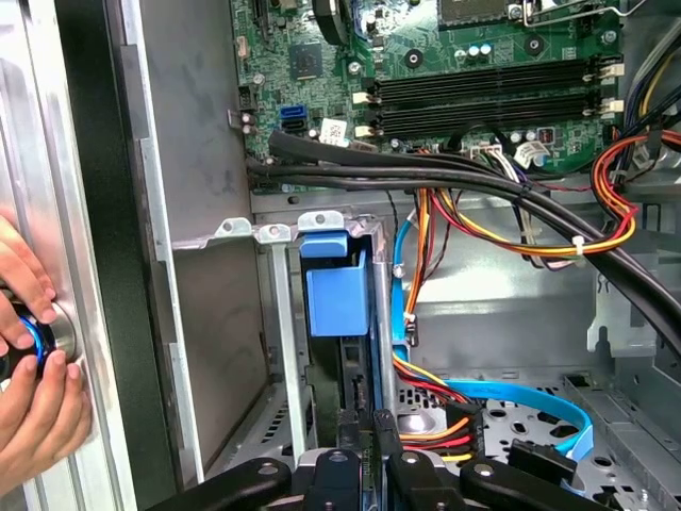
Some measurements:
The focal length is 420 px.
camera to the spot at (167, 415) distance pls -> Roughly 16 cm from the viewpoint.
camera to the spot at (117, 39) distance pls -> Roughly 14 cm from the viewpoint.
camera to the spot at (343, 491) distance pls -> Roughly 9 cm from the viewpoint.
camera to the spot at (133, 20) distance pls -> Roughly 14 cm from the viewpoint.
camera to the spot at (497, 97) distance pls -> Roughly 27 cm from the viewpoint.
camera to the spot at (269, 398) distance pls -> Roughly 29 cm from the viewpoint.
